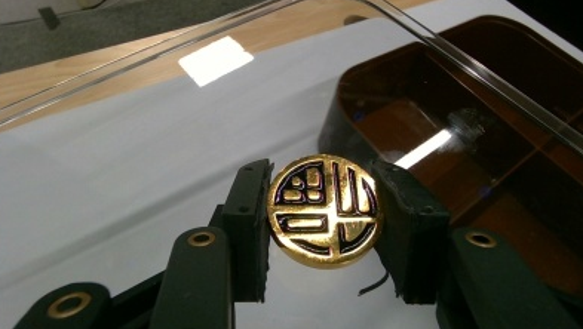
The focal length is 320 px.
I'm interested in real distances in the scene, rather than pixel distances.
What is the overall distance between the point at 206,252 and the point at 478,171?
0.939 ft

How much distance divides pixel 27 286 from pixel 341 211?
0.683 ft

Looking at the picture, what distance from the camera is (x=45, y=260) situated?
0.199 metres

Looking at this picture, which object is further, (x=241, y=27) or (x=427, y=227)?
(x=241, y=27)

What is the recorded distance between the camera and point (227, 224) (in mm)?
74

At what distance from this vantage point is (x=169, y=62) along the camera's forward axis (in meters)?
0.309

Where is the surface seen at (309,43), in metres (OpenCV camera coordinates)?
(0.020, -0.134, 0.357)

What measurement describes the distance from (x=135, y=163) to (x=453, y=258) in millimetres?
235

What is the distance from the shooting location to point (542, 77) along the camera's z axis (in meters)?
0.322

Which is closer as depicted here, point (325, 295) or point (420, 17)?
point (325, 295)

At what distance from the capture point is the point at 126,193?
0.231 metres

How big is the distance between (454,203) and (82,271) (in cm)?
27.6

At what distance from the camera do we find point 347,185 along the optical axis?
0.310 ft

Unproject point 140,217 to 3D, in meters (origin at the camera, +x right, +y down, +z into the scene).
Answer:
(-0.106, 0.037, 0.223)

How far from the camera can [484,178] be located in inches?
11.07

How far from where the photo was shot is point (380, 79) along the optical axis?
284 mm

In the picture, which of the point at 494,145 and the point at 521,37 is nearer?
the point at 494,145

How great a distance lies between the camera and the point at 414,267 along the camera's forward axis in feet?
0.248

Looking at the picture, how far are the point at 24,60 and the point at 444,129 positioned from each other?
1429 millimetres

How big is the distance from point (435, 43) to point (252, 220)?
11.26 inches

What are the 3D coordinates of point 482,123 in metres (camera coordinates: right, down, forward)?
(0.162, -0.034, 0.271)

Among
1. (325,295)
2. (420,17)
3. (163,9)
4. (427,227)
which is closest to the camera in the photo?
(427,227)

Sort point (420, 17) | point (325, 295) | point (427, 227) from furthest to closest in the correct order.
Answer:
point (420, 17)
point (325, 295)
point (427, 227)
